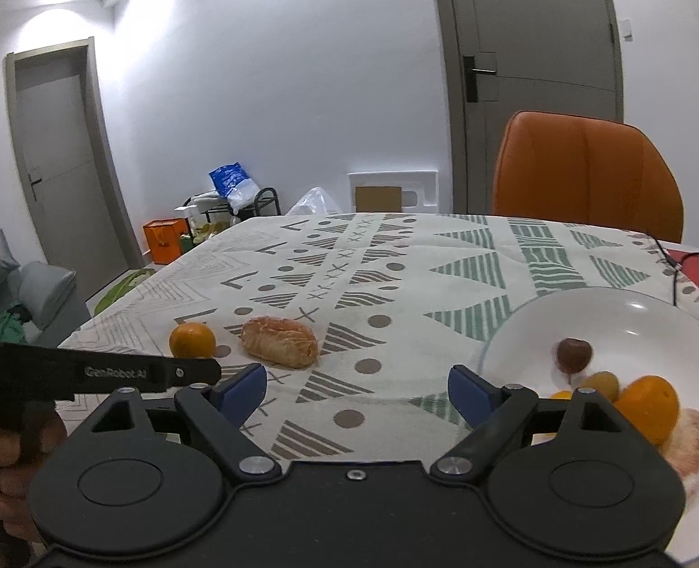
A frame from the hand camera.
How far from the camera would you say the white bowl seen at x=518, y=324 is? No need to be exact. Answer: 19 centimetres
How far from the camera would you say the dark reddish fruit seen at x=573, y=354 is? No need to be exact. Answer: 18 centimetres
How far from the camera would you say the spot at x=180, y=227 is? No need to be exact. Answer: 217 centimetres
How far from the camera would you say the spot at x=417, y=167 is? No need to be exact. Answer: 157 centimetres
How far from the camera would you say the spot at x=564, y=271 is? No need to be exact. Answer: 29 centimetres
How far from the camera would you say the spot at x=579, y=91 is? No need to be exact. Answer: 109 centimetres
